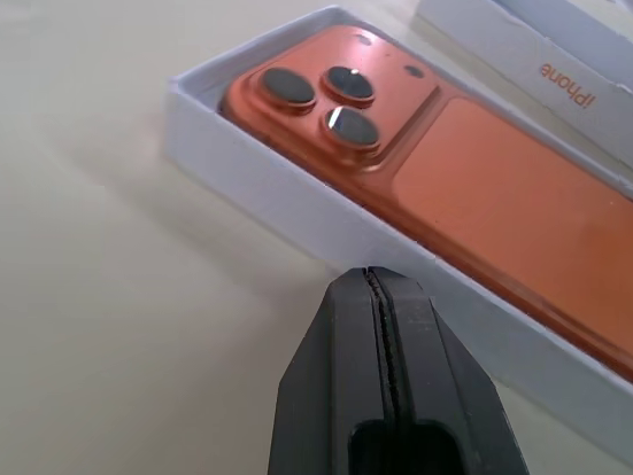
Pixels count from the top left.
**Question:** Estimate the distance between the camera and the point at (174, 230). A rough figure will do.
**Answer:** Approximately 4 inches

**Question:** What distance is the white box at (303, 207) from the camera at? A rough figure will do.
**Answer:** Approximately 4 inches

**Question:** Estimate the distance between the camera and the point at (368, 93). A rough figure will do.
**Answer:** Approximately 5 inches

